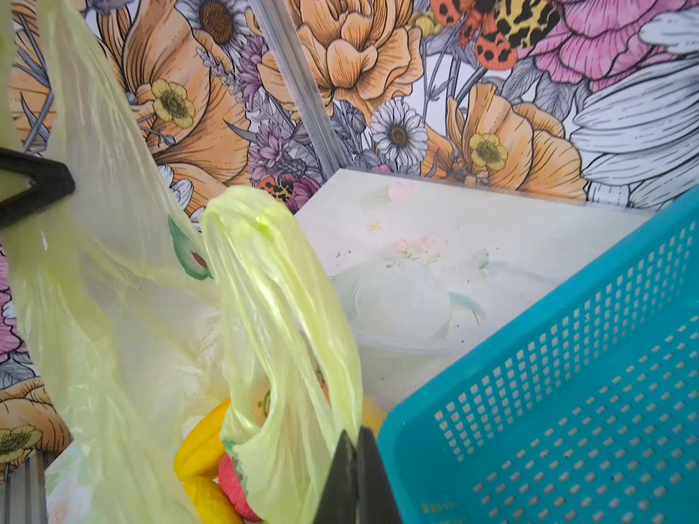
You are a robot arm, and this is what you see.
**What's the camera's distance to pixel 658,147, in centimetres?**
31.8 centimetres

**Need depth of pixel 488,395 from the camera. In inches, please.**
8.5 inches

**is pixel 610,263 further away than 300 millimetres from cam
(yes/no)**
no

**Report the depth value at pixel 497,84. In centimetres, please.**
38.6 centimetres

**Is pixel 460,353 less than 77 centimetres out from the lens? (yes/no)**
yes

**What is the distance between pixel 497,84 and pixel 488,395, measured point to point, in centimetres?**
36.3 centimetres

